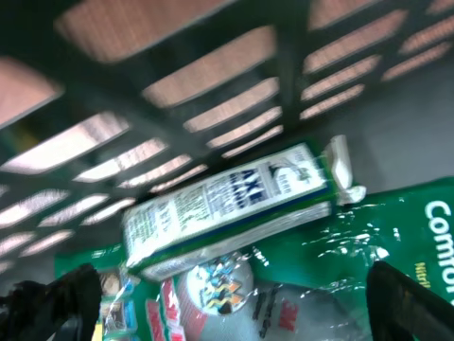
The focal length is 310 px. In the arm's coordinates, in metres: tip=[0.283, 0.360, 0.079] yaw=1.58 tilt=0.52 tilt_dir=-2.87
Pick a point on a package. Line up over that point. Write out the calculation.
Package: pixel (269, 195)
Going straight down, the gripper lands at: (248, 249)
Gap right in the picture ≈ 0.010 m
Gap up in the picture ≈ 0.025 m
Picture right, in the arm's axes = (cos(yaw), sin(yaw)) = (cos(1.58), sin(1.58)) = (-0.009, 1.000)
Picture up, in the arm's axes = (-sin(yaw), cos(yaw)) = (-1.000, -0.009)
Move = gap right × picture right + gap up × picture up = 0.010 × (-0.009, 1.000) + 0.025 × (-1.000, -0.009) = (-0.025, 0.010) m
Target = tip + move = (0.283, 0.360) + (-0.025, 0.010) = (0.258, 0.370) m
Distance to move = √((-0.025)² + 0.010²) = 0.027 m
Already lined up (within 0.02 m)? 0.027 ≥ 0.02, so no
